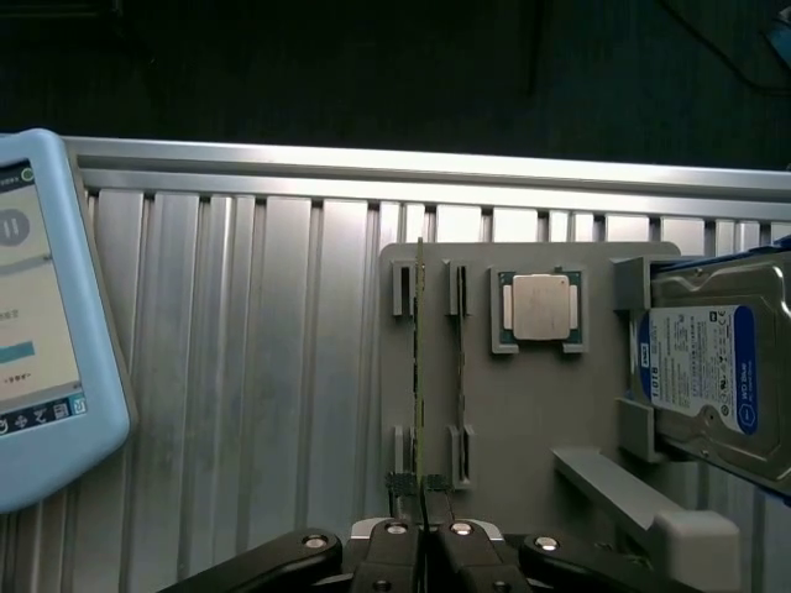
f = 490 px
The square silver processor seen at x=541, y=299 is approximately 43 millimetres in width.
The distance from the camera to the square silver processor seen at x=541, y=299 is 320 millimetres.
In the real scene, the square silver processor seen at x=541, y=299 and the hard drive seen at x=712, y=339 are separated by 102 millimetres, point to point.
